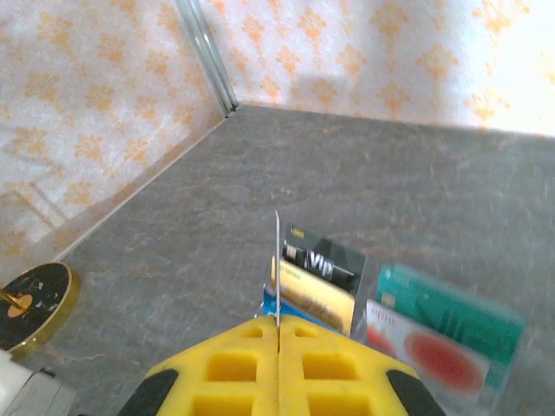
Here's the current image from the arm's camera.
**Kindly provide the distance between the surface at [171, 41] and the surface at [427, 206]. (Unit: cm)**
61.3cm

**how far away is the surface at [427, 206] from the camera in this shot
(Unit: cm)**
43.1cm

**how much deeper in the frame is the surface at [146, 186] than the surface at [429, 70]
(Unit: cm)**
15.7cm

